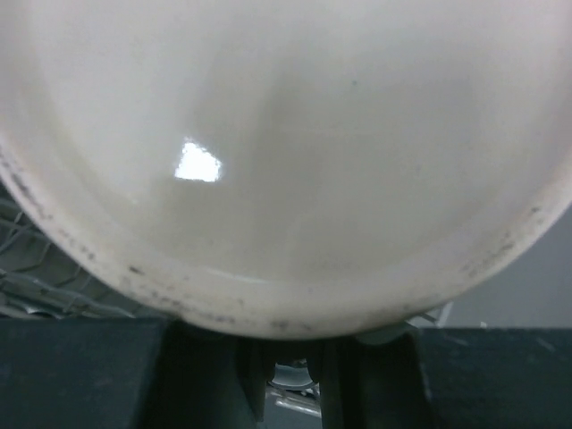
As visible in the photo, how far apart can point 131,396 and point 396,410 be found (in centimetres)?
2.3

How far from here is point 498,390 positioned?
2.9 cm

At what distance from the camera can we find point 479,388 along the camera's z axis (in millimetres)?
30

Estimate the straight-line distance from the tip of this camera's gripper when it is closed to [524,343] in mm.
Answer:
119

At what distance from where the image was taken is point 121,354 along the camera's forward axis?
0.106 ft

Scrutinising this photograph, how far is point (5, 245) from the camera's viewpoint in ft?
0.876

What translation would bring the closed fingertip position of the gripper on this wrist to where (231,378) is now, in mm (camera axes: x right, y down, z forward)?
(-8, -1, -111)

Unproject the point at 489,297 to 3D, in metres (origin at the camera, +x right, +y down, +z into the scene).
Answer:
(0.213, 0.088, 0.370)

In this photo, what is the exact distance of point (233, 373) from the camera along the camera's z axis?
4.0cm

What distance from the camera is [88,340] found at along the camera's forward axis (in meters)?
0.033

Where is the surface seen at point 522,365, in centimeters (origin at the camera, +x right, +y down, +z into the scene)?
(2.1, 1.3, 3.1)

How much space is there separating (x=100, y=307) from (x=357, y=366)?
0.281m

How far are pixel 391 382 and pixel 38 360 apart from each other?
0.032 m

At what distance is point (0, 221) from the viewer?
0.880 feet

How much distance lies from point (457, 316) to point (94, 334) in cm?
39.4

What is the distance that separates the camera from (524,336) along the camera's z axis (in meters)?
0.033

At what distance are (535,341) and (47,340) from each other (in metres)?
0.047

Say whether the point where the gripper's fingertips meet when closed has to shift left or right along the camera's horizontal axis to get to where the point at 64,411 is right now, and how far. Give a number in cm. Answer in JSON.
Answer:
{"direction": "left", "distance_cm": 2.0}

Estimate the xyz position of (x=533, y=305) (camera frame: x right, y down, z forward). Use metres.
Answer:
(0.268, 0.100, 0.382)

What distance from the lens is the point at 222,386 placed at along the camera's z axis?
0.035 m
